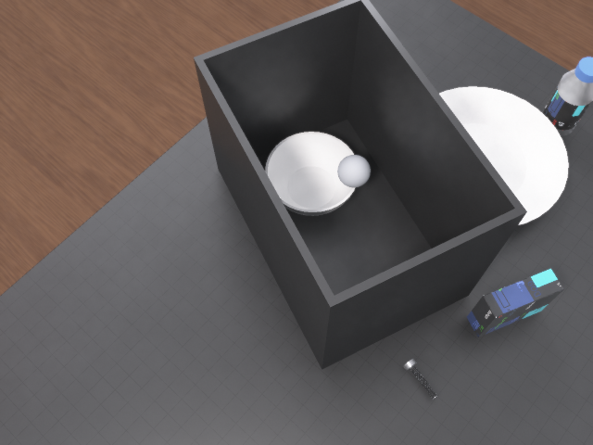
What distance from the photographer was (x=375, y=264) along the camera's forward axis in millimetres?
777

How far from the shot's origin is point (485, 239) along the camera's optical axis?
57.6 cm

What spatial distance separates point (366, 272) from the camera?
2.534 feet

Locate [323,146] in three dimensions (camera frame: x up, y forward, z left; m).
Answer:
(0.099, 0.823, -0.036)

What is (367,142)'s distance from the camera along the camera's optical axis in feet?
2.754

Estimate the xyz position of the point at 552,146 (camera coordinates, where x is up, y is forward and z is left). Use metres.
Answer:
(0.101, 0.833, -0.339)

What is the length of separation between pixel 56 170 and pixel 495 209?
149.2 cm

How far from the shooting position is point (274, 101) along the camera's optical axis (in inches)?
29.94

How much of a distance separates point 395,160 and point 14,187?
135.5 cm

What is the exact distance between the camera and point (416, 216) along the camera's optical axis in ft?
2.586

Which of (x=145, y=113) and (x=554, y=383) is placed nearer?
(x=554, y=383)

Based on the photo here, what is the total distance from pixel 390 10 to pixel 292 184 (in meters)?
0.346

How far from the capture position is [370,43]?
2.308 feet

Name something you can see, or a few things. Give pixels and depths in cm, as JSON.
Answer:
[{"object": "box", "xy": [514, 302], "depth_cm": 67.8}, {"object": "ball", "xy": [354, 171], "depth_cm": 74.2}]

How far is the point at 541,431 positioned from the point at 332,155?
41.0cm

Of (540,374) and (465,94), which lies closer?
(540,374)

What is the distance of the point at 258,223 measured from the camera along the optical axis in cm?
70.4
